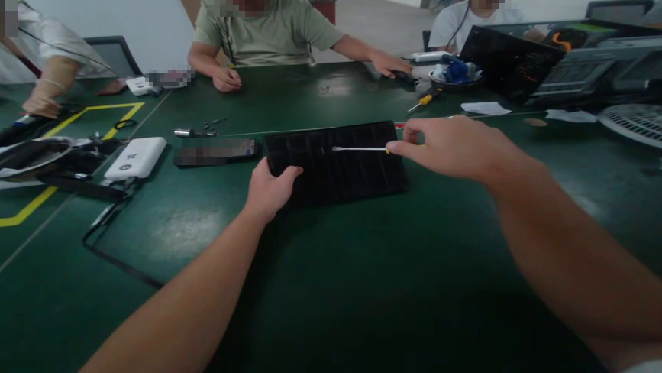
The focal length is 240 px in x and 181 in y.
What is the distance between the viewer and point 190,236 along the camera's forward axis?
0.38 meters

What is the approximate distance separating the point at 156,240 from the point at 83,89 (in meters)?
1.06

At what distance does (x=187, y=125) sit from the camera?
0.60 metres

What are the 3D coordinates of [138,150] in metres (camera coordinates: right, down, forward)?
(-0.415, -0.104, 0.488)

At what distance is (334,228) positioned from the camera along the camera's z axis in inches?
14.84

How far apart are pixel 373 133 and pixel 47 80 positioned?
44.12 inches

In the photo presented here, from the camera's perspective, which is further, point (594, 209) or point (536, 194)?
point (594, 209)

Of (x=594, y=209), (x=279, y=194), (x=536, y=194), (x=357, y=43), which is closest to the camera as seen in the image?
(x=536, y=194)

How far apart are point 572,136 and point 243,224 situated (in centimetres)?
77.6

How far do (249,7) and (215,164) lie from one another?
0.95m

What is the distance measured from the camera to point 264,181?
1.167 feet

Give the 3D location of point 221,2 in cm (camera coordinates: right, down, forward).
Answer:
(-46.7, -103.9, 86.4)

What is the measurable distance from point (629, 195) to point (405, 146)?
0.47 meters

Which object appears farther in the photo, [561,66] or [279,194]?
[561,66]

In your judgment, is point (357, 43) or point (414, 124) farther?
point (357, 43)

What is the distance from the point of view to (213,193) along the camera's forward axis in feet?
1.46

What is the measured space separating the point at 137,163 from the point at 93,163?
0.486 feet

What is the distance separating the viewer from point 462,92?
2.408ft

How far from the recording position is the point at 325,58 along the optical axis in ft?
3.26

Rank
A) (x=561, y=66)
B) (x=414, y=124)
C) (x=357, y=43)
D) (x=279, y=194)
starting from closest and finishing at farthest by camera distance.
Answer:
(x=414, y=124), (x=279, y=194), (x=561, y=66), (x=357, y=43)

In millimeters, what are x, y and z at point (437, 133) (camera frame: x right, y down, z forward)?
(112, -74, 246)

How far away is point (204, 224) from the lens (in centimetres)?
39.2

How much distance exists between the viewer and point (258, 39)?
2.890 feet
